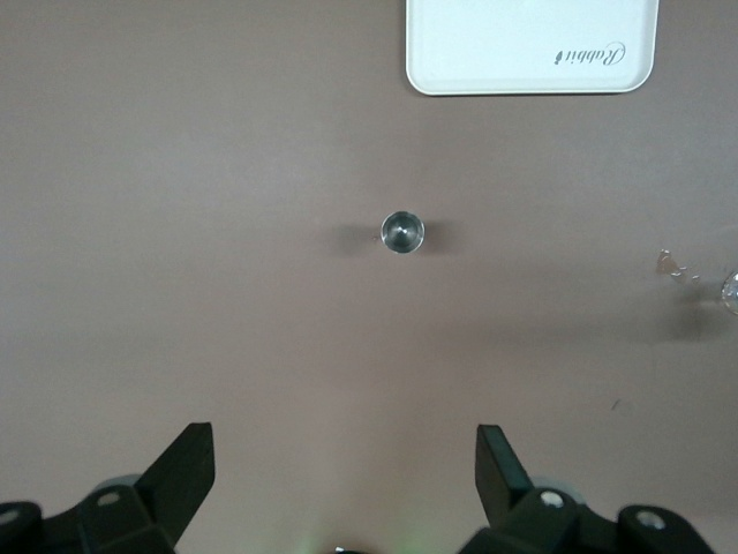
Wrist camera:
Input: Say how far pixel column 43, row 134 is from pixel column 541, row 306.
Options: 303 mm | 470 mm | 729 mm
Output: 729 mm
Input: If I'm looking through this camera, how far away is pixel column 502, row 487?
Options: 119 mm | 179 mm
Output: 119 mm
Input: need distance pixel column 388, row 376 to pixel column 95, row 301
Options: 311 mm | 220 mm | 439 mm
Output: 439 mm
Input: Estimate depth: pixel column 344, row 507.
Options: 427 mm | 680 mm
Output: 680 mm
